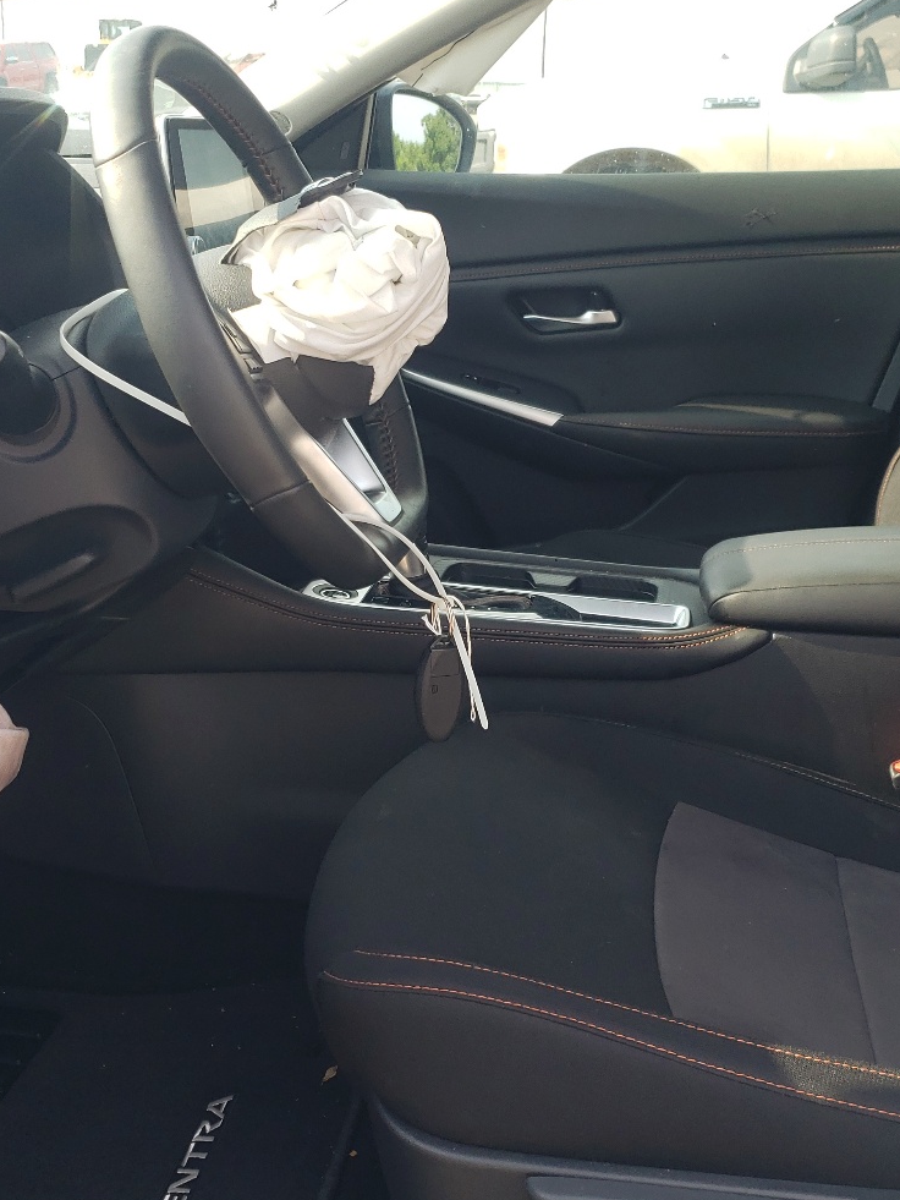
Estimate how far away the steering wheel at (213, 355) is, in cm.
93.8
